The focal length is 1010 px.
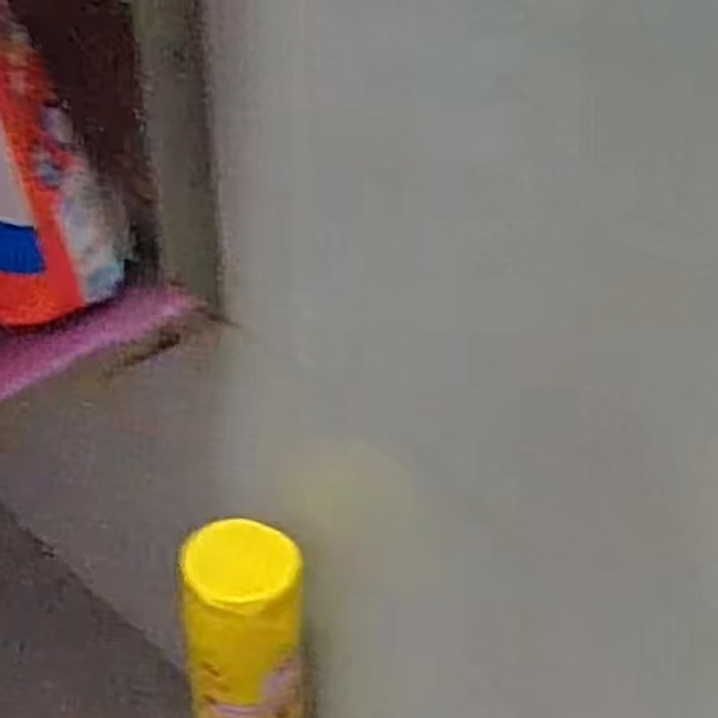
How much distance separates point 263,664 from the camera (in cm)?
53.9

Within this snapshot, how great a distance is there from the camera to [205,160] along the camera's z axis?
48.5cm

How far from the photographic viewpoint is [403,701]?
2.124 ft

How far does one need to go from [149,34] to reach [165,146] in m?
0.051

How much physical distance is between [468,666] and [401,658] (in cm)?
4.2

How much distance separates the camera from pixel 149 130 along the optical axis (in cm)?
45.0

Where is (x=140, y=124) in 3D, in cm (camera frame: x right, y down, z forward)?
(-9.7, -10.3, 44.5)

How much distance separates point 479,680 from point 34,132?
429 mm

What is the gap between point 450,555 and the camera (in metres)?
0.636

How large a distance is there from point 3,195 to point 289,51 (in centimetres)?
13.0

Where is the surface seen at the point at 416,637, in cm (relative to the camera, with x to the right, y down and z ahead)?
(3.5, 17.9, 64.3)

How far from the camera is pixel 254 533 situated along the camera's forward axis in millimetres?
537

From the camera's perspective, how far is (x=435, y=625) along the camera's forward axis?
640mm

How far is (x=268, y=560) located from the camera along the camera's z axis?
0.531m

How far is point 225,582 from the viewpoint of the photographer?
52.3 cm

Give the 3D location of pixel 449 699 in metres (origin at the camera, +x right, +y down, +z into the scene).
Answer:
(0.056, 0.218, 0.641)
